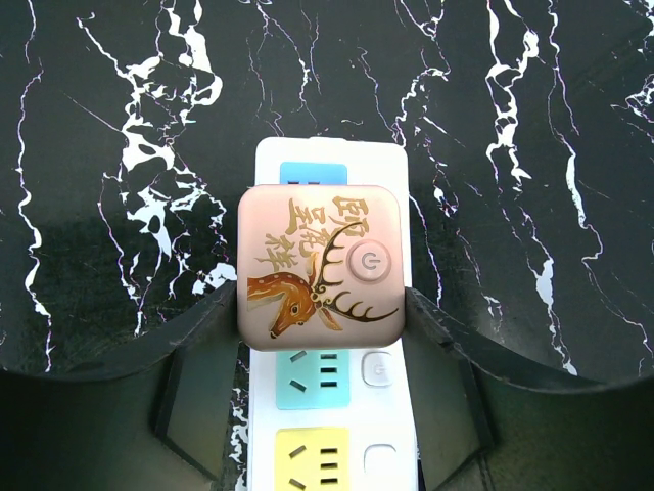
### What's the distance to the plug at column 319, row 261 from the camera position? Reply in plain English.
Roughly 13.3cm.

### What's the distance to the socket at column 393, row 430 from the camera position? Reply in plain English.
Roughly 18.5cm.

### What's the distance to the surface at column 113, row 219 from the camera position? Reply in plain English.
Roughly 21.2cm.

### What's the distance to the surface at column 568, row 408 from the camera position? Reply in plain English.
Roughly 4.8cm.

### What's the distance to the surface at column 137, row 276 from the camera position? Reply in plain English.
Roughly 20.9cm.

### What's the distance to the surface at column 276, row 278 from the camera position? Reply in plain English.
Roughly 13.0cm.

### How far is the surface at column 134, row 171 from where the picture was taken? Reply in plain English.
The camera is 21.8cm from the surface at column 134, row 171.

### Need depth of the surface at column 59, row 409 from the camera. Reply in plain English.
Roughly 4.7cm from the viewpoint.

